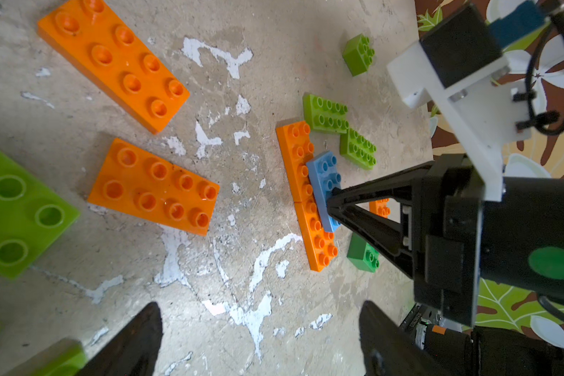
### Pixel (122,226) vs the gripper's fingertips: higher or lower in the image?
higher

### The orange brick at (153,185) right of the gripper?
no

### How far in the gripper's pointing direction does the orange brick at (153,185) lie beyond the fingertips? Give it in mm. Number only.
51

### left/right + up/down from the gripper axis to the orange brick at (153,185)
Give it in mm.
left 59, up 27

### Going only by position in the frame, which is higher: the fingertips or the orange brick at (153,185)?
the orange brick at (153,185)

